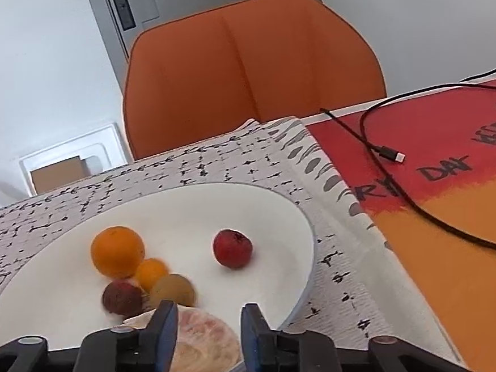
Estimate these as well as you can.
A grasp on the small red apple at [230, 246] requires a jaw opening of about 1.0 inches.
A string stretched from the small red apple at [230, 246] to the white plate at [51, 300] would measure 5.1 inches.
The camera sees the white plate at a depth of 10.9 inches.
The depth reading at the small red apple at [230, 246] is 10.2 inches.
